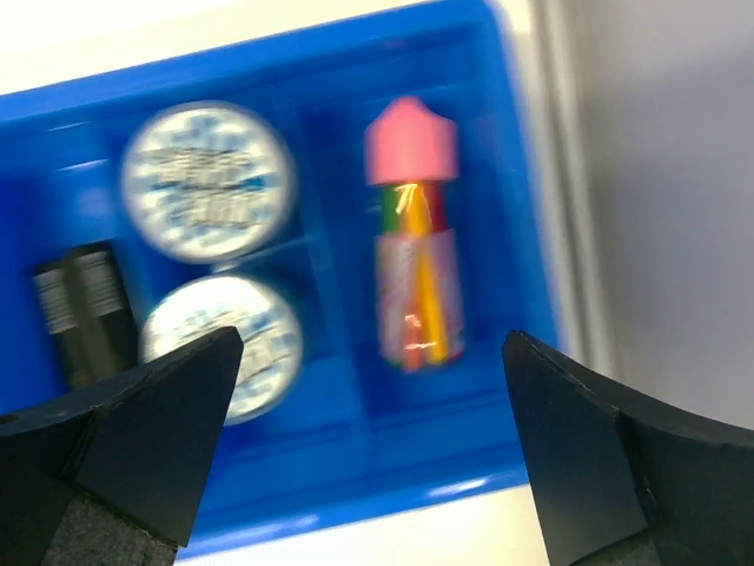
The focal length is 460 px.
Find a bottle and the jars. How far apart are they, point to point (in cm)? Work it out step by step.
Bottle: pixel (410, 237), depth: about 21.8 cm
Jars: pixel (207, 181), depth: about 18.6 cm
Offset in the image plane: about 8.6 cm
Depth offset = 21.8 - 18.6 = 3.2 cm
Straight-line distance = sqrt(offset in the image plane^2 + depth offset^2) = sqrt(8.6^2 + 3.2^2) = 9.2 cm
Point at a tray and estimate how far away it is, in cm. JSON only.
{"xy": [389, 454], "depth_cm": 22.8}
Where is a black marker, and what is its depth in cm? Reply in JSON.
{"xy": [80, 309], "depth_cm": 24.2}
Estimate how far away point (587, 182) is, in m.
0.272
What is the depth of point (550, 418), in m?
0.108
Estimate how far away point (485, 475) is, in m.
0.197
